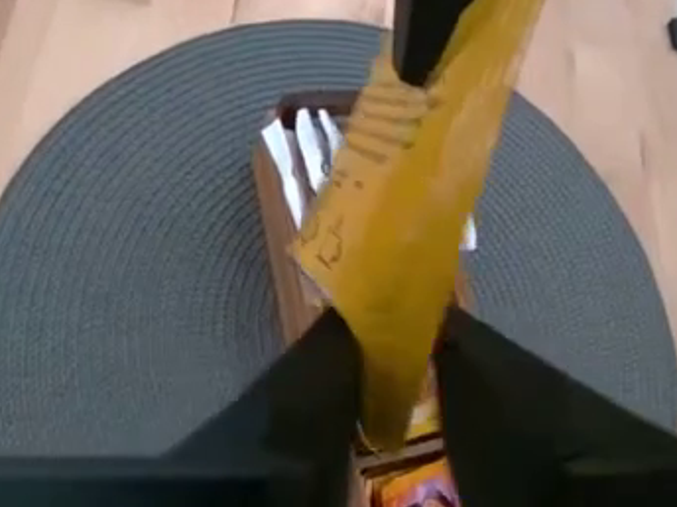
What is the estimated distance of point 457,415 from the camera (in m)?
0.09

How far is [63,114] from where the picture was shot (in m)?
0.32

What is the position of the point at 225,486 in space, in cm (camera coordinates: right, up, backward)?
(-0.6, -1.3, -3.5)

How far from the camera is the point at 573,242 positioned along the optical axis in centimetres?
37.9

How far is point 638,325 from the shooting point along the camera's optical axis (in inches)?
14.67

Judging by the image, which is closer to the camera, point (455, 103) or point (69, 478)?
point (69, 478)

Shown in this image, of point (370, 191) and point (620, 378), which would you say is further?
point (620, 378)

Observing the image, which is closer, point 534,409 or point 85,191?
point 534,409

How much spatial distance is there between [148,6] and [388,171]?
12.23 inches

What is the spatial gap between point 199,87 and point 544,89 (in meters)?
0.22

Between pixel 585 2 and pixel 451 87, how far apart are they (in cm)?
43.5

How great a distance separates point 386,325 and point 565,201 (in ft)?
1.07

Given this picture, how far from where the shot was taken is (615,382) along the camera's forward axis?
0.35 m

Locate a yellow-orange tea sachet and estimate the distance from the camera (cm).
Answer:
[400, 201], 8.9 cm

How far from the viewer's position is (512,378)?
7.8 cm

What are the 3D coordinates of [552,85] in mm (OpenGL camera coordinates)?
(142, 112, -418)

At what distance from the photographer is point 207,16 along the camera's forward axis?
1.184 ft

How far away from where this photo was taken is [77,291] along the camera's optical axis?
29.1 centimetres
